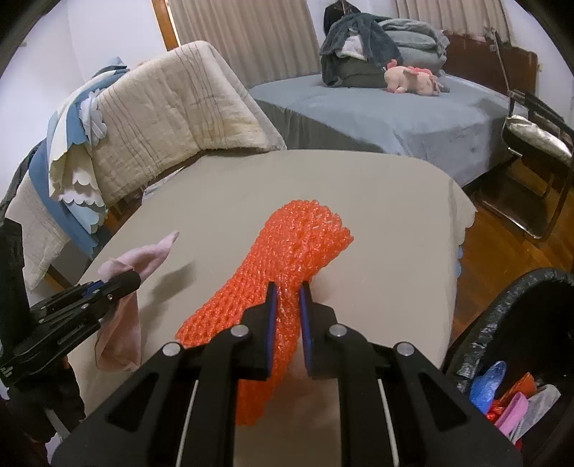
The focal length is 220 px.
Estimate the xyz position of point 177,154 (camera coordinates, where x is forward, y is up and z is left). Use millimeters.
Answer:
(452, 194, 266)

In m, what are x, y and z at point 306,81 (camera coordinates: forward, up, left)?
(1.385, 1.178, -0.139)

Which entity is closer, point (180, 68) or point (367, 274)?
point (367, 274)

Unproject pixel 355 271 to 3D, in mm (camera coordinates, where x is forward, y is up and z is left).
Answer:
(204, -35, -65)

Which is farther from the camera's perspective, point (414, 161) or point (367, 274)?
point (414, 161)

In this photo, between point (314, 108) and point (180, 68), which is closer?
point (180, 68)

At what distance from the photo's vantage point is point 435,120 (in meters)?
0.545

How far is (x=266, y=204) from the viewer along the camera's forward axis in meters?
0.307

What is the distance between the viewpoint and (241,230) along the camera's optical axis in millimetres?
282

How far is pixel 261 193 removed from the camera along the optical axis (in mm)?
328

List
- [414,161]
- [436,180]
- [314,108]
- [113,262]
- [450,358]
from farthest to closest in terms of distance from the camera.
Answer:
[314,108] > [414,161] > [436,180] > [113,262] > [450,358]

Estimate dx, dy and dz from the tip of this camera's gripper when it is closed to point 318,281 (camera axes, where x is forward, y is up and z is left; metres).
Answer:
(0.078, -0.007, -0.028)

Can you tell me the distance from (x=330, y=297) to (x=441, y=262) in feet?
0.400

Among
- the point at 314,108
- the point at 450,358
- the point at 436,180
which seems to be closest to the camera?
the point at 450,358

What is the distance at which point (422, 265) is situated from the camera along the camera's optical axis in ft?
0.618

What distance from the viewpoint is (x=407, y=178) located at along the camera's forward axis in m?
0.278

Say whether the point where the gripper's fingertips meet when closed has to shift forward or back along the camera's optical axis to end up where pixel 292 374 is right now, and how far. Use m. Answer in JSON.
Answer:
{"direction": "forward", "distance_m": 0.022}

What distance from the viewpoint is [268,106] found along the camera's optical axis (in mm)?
1169

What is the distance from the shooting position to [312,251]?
0.138 m

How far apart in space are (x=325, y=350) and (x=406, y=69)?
1.241 m

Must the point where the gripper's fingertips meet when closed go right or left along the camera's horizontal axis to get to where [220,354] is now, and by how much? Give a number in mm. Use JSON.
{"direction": "left", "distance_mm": 24}

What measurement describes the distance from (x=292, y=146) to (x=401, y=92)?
0.651m

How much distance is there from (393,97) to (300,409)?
1.092 metres

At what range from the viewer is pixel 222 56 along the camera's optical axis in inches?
64.25

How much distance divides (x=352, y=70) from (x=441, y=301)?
55.05 inches

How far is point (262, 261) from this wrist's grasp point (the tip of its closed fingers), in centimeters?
3.2

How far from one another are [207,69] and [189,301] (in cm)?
43.7
